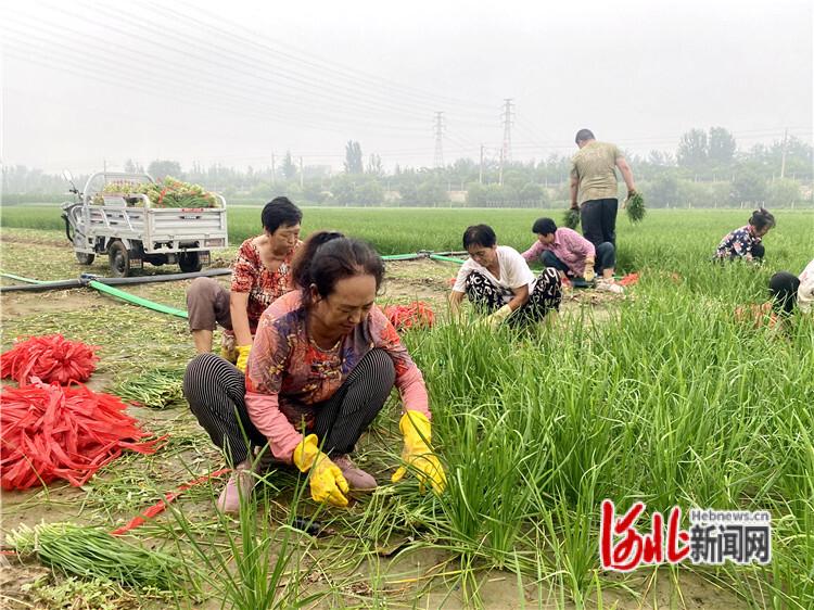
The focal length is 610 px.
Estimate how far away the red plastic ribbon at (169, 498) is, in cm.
192.1
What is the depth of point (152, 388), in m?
3.105
